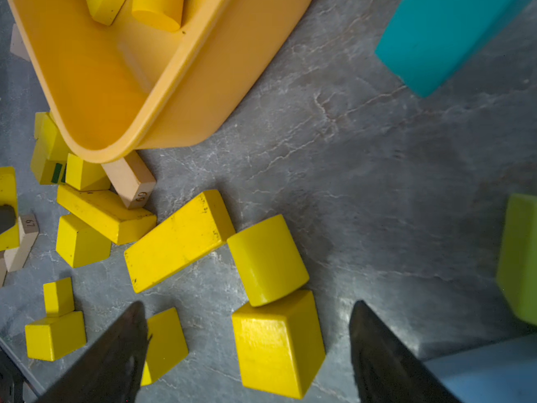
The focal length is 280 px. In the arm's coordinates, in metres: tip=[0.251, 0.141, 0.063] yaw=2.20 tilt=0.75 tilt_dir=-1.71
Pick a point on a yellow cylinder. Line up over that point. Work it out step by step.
Yellow cylinder: pixel (266, 260)
Where the gripper would land: (281, 292)
Offset right in the image ≈ -0.007 m
Offset up in the image ≈ 0.010 m
Image right, in the arm's axes = (cos(yaw), sin(yaw)) = (cos(2.20), sin(2.20)) = (-0.589, 0.808)
Image up, in the arm's axes = (-sin(yaw), cos(yaw)) = (-0.808, -0.589)
Move = offset right × image right + offset up × image up = -0.007 × (-0.589, 0.808) + 0.010 × (-0.808, -0.589) = (-0.004, -0.012) m
Target = tip + move = (0.251, 0.141) + (-0.004, -0.012) = (0.247, 0.129) m
Distance to move = √((-0.004)² + (-0.012)²) = 0.013 m
Lined up before the move (within 0.02 m)? 0.013 < 0.02, so yes
